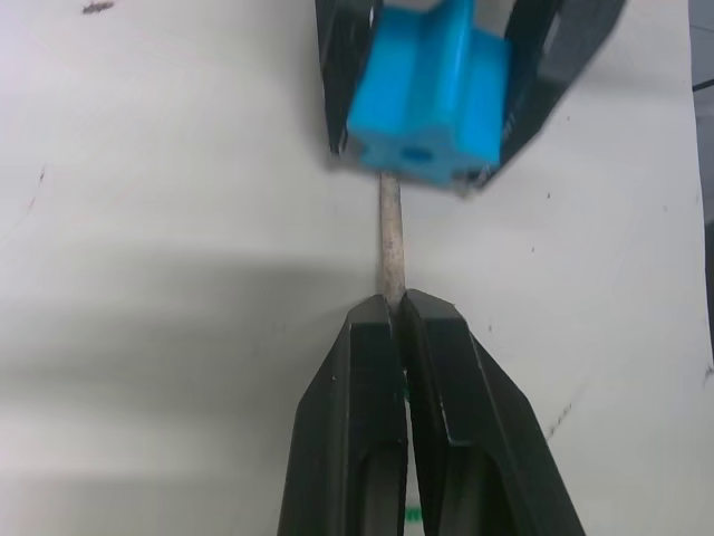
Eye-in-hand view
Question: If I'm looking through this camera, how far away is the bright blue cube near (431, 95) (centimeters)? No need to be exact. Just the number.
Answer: 8

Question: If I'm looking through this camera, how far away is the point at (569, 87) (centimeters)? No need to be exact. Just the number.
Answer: 8

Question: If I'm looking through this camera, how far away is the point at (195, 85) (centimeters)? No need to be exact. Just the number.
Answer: 11

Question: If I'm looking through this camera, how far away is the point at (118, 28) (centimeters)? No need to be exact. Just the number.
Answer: 11

